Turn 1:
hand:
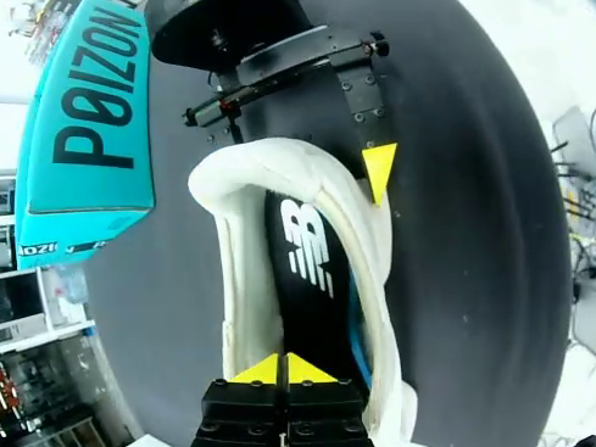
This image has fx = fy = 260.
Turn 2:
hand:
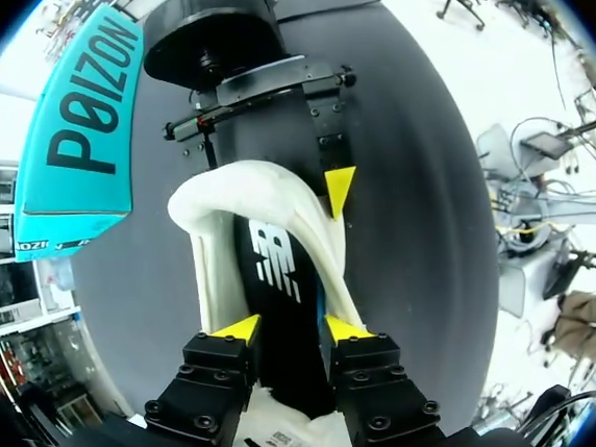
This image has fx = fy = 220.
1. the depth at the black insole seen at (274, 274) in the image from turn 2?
5.8 inches
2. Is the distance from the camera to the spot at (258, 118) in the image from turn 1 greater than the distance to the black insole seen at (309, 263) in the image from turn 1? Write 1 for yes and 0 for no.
1
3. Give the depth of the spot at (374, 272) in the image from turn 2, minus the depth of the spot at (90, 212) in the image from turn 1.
-1.1 inches
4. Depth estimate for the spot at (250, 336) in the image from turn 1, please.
5.2 inches
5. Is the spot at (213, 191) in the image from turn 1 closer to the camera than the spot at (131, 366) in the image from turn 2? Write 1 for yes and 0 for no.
1
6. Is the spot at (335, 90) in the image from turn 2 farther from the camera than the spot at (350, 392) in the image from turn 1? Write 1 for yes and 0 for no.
1
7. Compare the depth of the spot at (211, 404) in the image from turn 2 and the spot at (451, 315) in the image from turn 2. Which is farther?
the spot at (451, 315) in the image from turn 2
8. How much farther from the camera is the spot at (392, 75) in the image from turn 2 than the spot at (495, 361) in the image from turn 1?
1.3 inches
